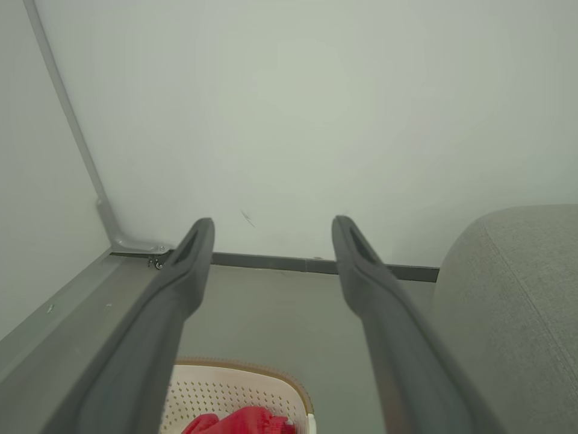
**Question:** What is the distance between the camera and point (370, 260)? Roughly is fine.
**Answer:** 9cm

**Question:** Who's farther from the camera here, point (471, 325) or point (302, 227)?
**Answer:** point (302, 227)

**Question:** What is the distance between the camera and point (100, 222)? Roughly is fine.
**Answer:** 90cm

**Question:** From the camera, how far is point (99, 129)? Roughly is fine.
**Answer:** 81cm

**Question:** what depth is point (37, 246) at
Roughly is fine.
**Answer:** 70cm

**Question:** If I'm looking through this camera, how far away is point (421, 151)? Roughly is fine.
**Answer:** 67cm

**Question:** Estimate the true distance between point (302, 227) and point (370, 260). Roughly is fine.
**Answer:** 73cm

